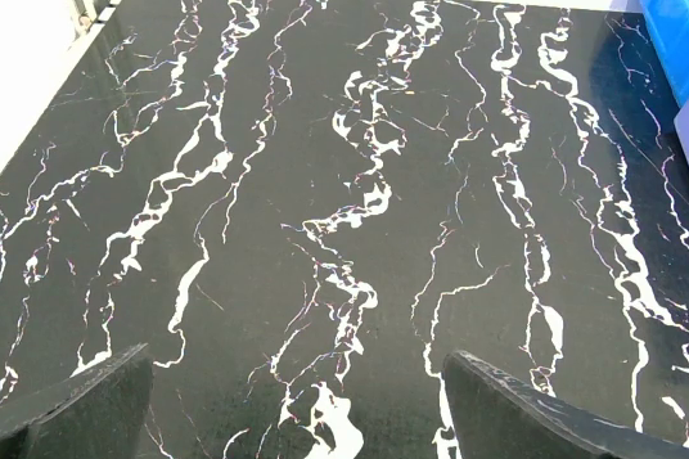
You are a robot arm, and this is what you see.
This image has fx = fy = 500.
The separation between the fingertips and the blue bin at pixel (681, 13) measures 15.7 inches.
